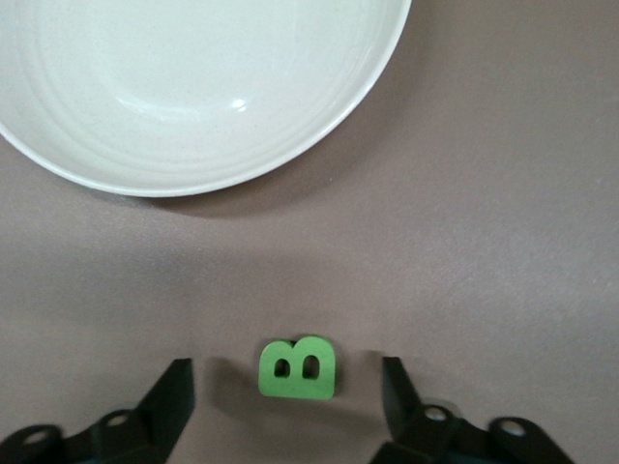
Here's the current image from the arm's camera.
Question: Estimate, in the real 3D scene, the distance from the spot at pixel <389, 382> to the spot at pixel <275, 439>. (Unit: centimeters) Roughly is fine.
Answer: approximately 6 cm

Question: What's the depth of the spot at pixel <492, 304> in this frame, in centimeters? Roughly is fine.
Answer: approximately 16 cm

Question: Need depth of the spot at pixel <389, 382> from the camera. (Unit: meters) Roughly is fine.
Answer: approximately 0.13 m

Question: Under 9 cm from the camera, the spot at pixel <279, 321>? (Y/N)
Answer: N

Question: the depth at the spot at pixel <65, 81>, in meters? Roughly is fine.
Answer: approximately 0.17 m

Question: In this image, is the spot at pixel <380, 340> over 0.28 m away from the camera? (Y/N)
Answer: N

